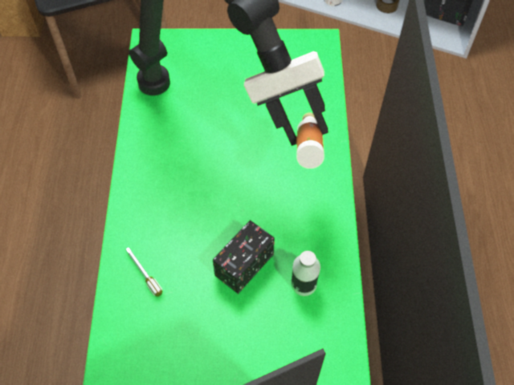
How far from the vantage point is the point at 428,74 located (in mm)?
1467

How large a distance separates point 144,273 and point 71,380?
2.737 ft

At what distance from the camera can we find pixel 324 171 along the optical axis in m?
1.493

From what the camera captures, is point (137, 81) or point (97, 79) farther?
point (97, 79)

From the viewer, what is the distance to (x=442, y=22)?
2761 millimetres

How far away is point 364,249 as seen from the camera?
2222mm

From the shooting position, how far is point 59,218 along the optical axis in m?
2.282

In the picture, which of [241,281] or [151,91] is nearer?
[241,281]

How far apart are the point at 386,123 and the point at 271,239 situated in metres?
0.781

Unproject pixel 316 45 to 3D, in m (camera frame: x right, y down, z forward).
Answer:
(0.154, -0.385, 1.697)

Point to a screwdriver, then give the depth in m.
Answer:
(148, 279), 1.332 m

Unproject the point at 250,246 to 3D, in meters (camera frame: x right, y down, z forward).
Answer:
(-0.014, 0.109, 1.302)

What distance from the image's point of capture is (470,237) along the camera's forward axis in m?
2.247

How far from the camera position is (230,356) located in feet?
4.160

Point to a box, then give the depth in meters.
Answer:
(243, 256), 1.291 meters

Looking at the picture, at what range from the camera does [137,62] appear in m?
1.524

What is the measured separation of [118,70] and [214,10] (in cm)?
51.1

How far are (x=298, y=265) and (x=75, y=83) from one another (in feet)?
5.123

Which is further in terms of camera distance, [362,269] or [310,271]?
[362,269]
